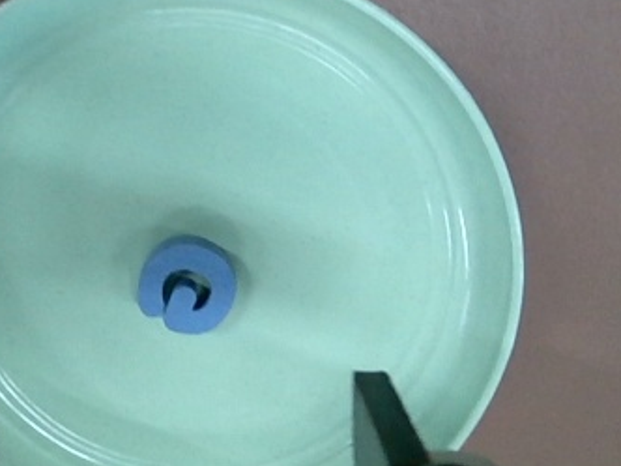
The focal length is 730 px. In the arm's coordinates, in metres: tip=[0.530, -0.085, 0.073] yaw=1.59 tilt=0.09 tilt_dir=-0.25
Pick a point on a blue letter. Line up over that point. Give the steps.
Blue letter: pixel (187, 285)
Going straight down, the gripper lands at: (188, 277)
Gap right in the picture ≈ 0.000 m
Gap up in the picture ≈ -0.003 m
Picture right, in the arm's axes = (cos(yaw), sin(yaw)) = (cos(1.59), sin(1.59)) = (-0.019, 1.000)
Picture up, in the arm's axes = (-sin(yaw), cos(yaw)) = (-1.000, -0.019)
Move = gap right × picture right + gap up × picture up = 0.000 × (-0.019, 1.000) + (-0.003) × (-1.000, -0.019) = (0.003, 0.000) m
Goal = tip + move = (0.530, -0.085) + (0.003, 0.000) = (0.533, -0.085) m
Length of the move = √(0.003² + 0.000²) = 0.003 m
Already lined up (within 0.02 m)? 0.003 < 0.02, so yes
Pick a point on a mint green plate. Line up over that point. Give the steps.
Mint green plate: pixel (365, 167)
Going straight down, the gripper lands at: (188, 277)
Gap right in the picture ≈ 0.056 m
Gap up in the picture ≈ 0.033 m
Picture right, in the arm's axes = (cos(yaw), sin(yaw)) = (cos(1.59), sin(1.59)) = (-0.019, 1.000)
Picture up, in the arm's axes = (-sin(yaw), cos(yaw)) = (-1.000, -0.019)
Move = gap right × picture right + gap up × picture up = 0.056 × (-0.019, 1.000) + 0.033 × (-1.000, -0.019) = (-0.034, 0.055) m
Goal = tip + move = (0.530, -0.085) + (-0.034, 0.055) = (0.496, -0.030) m
Length of the move = √((-0.034)² + 0.055²) = 0.065 m
Already lined up (within 0.02 m)? 0.065 ≥ 0.02, so no
